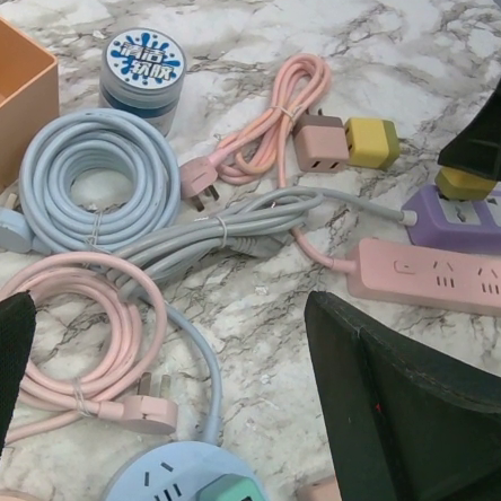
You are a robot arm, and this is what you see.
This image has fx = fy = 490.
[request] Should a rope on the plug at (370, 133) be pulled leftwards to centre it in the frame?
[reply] Yes
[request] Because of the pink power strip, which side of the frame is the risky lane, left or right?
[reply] Right
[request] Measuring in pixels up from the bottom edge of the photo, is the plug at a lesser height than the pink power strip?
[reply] No
